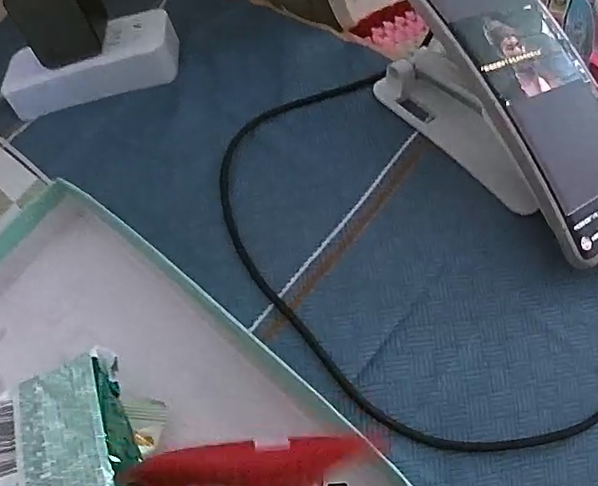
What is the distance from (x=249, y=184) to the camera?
258 mm

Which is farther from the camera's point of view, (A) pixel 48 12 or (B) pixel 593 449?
(A) pixel 48 12

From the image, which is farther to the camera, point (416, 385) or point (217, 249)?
point (217, 249)

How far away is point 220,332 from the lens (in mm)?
215

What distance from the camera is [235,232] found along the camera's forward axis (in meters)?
0.241

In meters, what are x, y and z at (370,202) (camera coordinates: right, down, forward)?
(0.034, -0.020, 0.247)

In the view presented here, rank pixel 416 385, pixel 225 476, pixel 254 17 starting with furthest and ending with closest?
pixel 254 17, pixel 416 385, pixel 225 476

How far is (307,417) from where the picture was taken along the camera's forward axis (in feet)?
0.637

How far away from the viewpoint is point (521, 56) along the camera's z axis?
21.5cm

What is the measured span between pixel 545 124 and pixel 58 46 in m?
0.266

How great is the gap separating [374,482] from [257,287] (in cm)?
9.8

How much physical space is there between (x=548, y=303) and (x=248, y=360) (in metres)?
0.137

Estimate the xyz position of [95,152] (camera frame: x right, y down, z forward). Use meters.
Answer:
(-0.117, -0.058, 0.285)

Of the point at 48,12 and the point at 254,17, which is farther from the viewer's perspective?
the point at 254,17

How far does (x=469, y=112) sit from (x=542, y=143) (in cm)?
6.2

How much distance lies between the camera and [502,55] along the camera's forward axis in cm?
21.3

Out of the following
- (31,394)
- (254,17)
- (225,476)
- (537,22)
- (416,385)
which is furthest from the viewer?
(254,17)

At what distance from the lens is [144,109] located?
29.7 centimetres

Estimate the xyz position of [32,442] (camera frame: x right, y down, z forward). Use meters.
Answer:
(-0.094, 0.068, 0.154)

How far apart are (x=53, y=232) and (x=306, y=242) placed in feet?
0.434

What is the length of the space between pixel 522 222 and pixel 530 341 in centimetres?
6.0

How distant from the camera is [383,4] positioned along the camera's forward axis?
0.319m

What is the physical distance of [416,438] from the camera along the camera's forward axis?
0.618 ft
